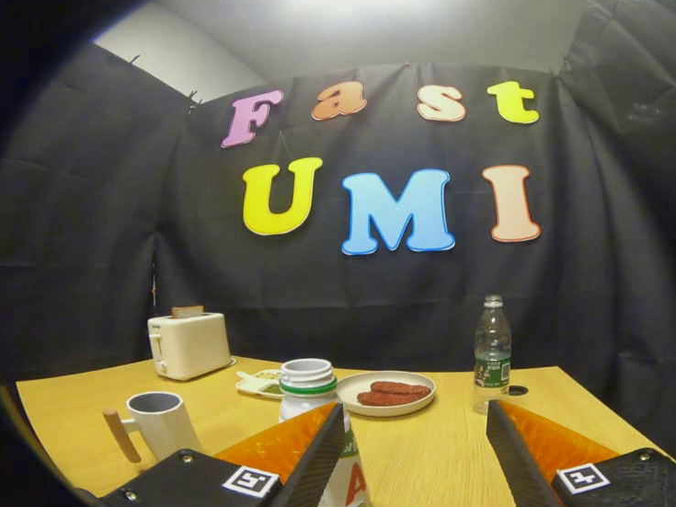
Input: Point to the worktop, then give the depth in mm.
Output: (429, 488), 204 mm
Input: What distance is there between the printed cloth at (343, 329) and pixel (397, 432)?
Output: printed cloth not visible
